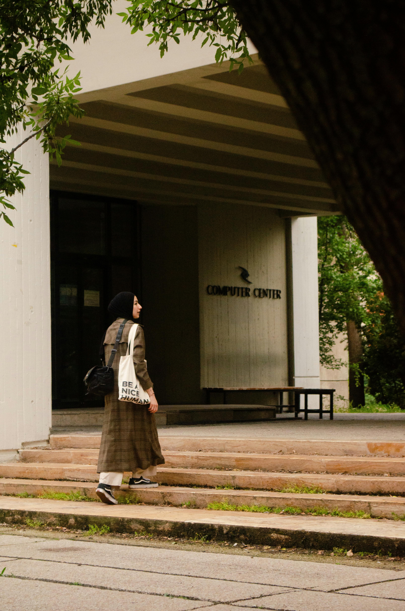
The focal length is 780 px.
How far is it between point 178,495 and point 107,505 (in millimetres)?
727

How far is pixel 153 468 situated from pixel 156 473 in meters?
0.35

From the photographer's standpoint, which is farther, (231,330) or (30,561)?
(231,330)

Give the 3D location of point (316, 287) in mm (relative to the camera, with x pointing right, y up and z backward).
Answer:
(2905, 452, -19797)

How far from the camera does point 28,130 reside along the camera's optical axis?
11.1 meters

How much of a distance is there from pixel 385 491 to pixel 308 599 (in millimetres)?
2648

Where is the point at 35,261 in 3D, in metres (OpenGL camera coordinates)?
(-2.31, 0.61, -10.76)

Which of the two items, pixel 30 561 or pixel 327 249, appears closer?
pixel 30 561

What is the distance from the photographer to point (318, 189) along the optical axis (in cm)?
1722

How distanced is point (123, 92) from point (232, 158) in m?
4.77

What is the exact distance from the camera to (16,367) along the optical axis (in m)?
10.4

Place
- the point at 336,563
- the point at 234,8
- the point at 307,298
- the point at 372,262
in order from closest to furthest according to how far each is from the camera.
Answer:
the point at 372,262 < the point at 234,8 < the point at 336,563 < the point at 307,298

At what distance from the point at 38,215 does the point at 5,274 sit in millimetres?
1028

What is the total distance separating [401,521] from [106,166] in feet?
34.7

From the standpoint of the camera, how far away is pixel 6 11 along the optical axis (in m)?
5.24

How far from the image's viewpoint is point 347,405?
27.4 metres

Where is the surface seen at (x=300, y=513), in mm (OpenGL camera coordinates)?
(851, -1820, -6805)

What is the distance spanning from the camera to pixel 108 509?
739cm

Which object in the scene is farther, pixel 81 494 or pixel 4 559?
pixel 81 494

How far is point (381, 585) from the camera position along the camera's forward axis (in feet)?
15.8

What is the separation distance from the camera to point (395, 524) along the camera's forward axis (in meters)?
6.06

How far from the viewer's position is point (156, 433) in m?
7.83

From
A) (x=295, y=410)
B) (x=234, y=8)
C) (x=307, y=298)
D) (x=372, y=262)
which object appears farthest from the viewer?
(x=307, y=298)
